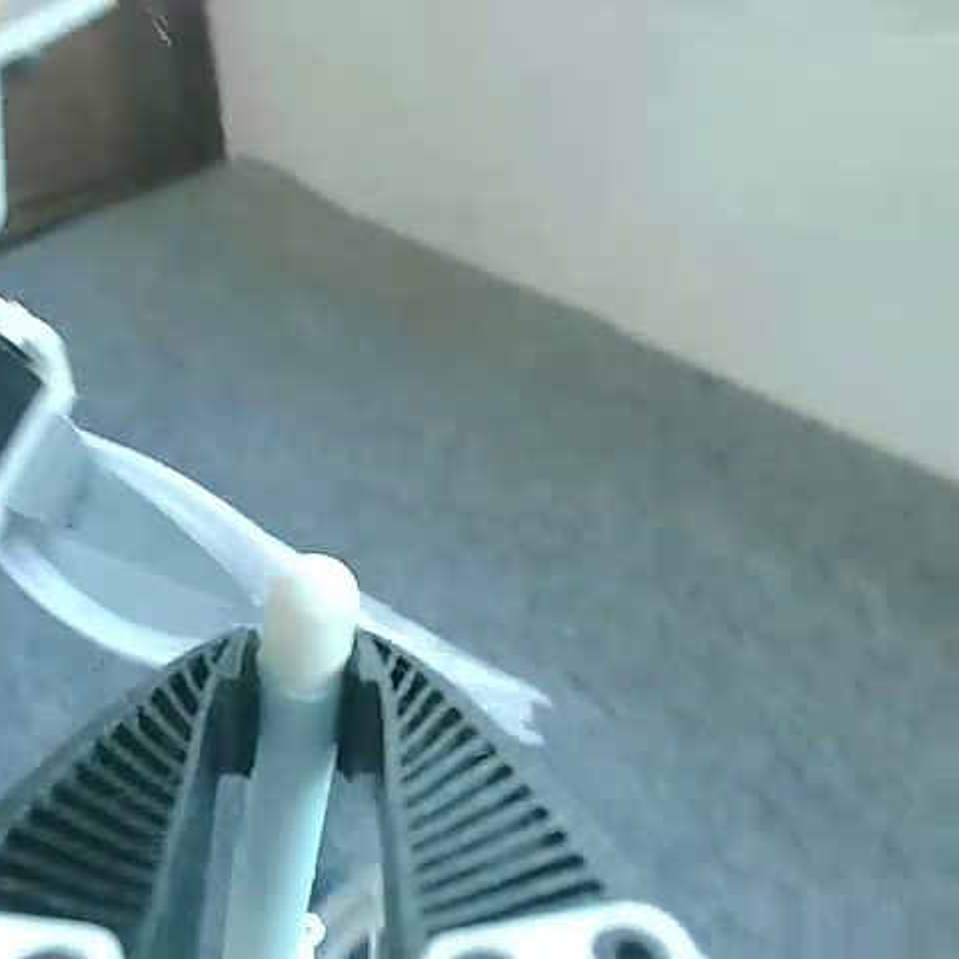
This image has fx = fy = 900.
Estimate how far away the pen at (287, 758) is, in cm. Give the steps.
Actual span ~ 1.2 cm
Edges: (254, 753), (335, 766)
Span in pixels = sqrt((335 - 254)**2 + (766 - 753)**2) = 82 px
Distance = focal length * actual span / span in pixels = 900 * 1.2 / 82 = 13.2 cm
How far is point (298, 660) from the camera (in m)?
0.121
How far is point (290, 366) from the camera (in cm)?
57.3
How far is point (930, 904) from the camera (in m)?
0.323
